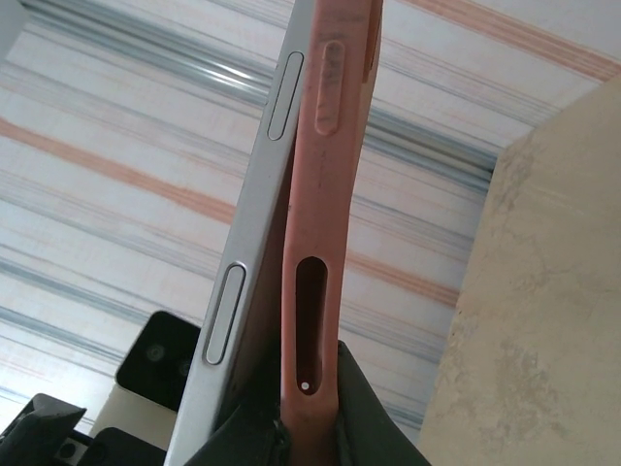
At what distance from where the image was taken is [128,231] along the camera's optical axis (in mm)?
685

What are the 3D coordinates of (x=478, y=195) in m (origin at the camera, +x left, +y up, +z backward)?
(-0.330, 0.068, -0.736)

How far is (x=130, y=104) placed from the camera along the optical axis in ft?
2.38

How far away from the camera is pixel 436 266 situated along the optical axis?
2.332ft

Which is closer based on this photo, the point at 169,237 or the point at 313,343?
the point at 313,343

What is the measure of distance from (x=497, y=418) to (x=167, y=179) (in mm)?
630

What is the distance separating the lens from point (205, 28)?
0.66 m

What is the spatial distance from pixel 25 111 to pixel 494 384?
89.4 cm

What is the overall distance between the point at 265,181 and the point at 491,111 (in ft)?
2.03

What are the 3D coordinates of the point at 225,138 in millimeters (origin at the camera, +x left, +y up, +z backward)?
(157, 175, -726)

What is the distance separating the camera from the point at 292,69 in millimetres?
86

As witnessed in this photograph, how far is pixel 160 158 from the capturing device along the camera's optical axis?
71.2 cm

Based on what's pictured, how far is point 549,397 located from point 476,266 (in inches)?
10.64

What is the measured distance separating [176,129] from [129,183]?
13.2 centimetres

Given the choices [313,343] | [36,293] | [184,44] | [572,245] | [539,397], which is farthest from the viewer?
[184,44]

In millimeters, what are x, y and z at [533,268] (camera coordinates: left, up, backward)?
(-277, -47, -468)

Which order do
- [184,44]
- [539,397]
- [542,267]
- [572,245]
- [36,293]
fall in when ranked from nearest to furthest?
[539,397] < [572,245] < [542,267] < [36,293] < [184,44]

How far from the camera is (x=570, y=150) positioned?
0.48 meters

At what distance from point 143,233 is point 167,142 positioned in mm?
177

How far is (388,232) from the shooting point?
71.6 cm

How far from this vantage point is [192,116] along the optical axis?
72.9 cm

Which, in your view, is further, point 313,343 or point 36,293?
point 36,293

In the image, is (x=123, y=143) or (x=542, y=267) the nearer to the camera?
(x=542, y=267)
